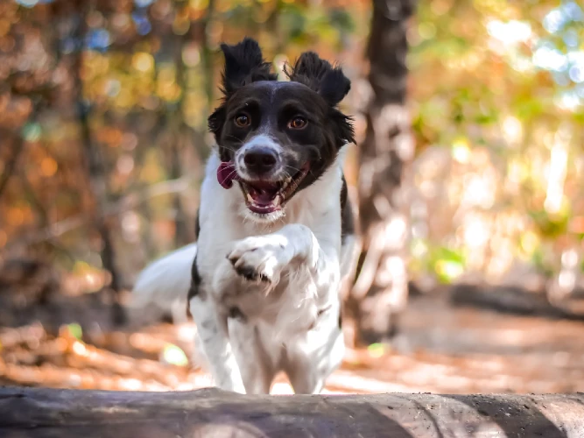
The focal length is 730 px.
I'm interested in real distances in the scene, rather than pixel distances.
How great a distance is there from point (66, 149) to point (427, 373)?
7.50 metres

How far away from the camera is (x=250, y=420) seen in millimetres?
2123

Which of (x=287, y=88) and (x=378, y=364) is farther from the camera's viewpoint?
(x=378, y=364)

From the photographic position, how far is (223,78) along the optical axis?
4.02 m

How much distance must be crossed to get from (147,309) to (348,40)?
4.64m

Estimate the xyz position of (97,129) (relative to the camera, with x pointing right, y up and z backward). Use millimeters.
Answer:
(-3098, 1430, -11549)

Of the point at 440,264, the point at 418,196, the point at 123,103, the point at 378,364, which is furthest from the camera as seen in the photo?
the point at 418,196

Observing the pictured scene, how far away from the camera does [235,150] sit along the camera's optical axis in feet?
11.5

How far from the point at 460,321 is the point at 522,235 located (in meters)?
1.87

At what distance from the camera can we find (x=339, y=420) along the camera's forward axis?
7.30 ft

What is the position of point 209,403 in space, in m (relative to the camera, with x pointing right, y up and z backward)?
(-0.24, -0.55, -2.15)

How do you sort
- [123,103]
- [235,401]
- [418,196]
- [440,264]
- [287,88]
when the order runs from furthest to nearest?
[418,196] > [123,103] > [440,264] > [287,88] > [235,401]

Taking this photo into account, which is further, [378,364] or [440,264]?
[440,264]

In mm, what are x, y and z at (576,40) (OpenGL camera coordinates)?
(3814, 2389, -9826)

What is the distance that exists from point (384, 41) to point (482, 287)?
8581mm

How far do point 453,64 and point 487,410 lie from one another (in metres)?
10.4

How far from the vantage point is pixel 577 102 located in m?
11.1

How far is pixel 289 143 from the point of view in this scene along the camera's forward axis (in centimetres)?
347

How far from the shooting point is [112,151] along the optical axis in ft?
44.1

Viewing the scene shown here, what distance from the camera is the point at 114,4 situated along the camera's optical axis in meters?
7.83

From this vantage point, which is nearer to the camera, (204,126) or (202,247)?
(202,247)

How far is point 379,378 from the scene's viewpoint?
6.52 m

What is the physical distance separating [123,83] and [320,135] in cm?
676
